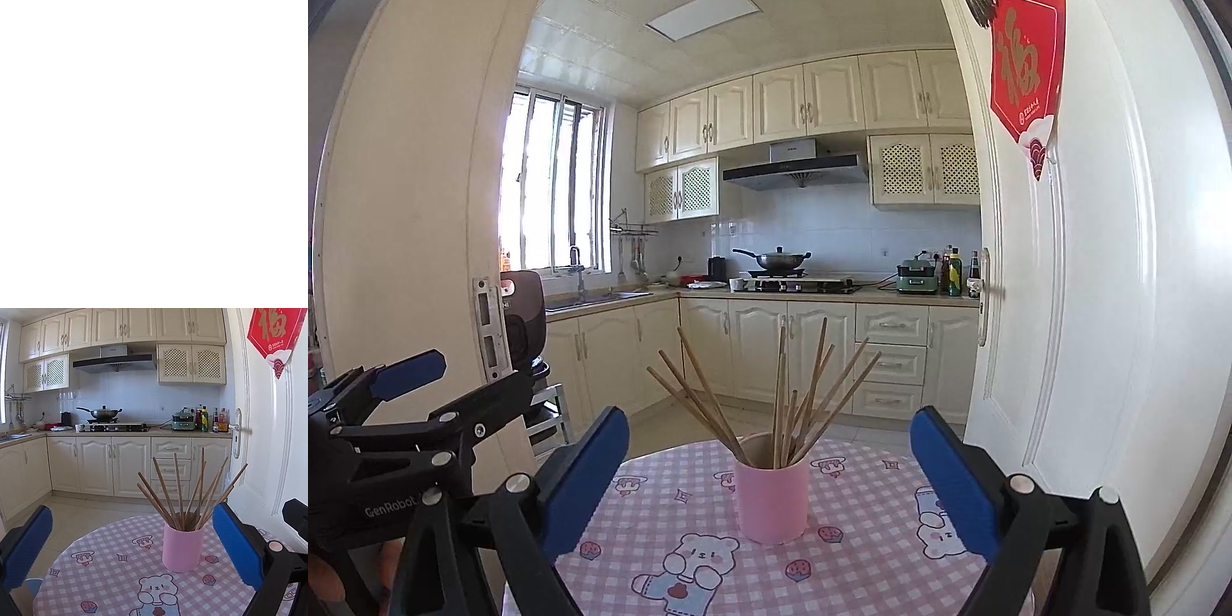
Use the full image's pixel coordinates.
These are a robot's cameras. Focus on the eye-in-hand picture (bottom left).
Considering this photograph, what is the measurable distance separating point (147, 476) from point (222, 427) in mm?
923

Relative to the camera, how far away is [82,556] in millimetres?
400

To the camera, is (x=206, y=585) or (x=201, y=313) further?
(x=201, y=313)

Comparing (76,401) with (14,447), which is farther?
(76,401)

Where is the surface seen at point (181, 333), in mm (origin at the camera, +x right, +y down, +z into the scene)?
(319, -1333, 1794)

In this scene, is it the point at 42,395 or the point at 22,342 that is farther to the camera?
the point at 42,395

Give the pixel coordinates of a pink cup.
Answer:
(182, 550)

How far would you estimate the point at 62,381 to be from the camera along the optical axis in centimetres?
212.1

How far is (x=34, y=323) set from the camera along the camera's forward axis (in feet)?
5.99

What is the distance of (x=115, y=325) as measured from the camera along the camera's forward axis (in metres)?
1.81

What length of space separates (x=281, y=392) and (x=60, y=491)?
2347 millimetres

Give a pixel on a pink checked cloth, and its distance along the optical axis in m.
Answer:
[118, 613], 0.264 m

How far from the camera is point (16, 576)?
0.06 metres

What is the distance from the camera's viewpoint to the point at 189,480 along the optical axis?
202.8cm

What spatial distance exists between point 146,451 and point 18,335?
231.8 centimetres

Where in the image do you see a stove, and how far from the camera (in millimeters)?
[113,427], 2110 millimeters

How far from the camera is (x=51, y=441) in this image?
6.723ft

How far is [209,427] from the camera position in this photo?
209.0cm

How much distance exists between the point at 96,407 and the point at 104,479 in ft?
3.11

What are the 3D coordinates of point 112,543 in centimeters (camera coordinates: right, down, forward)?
(-9.9, 20.2, 46.2)

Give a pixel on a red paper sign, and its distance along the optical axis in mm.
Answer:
[277,324], 482 mm
